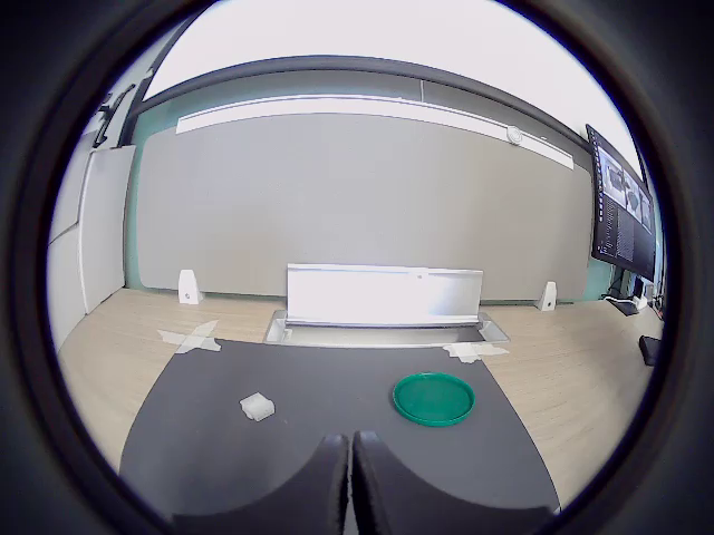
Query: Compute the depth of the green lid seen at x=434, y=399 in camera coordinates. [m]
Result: ~0.290 meters
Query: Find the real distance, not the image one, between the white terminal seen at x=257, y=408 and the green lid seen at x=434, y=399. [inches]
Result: ~6.8 inches
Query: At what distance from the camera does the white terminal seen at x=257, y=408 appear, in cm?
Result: ~24.8 centimeters
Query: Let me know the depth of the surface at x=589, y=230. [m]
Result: ~0.502 meters
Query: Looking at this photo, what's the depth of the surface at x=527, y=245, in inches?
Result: ~19.8 inches
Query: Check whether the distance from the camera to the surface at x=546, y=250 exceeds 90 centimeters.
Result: no
